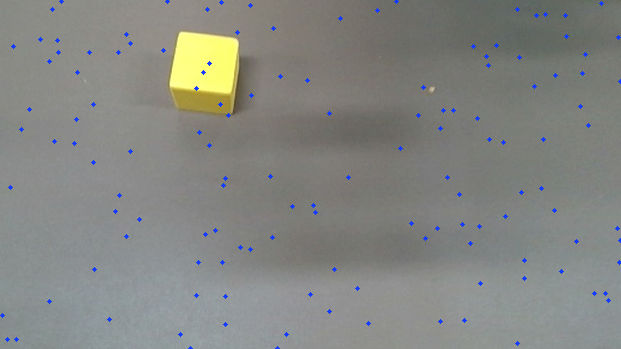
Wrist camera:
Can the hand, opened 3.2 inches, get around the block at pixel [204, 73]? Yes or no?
Yes
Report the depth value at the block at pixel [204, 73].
14.6 inches
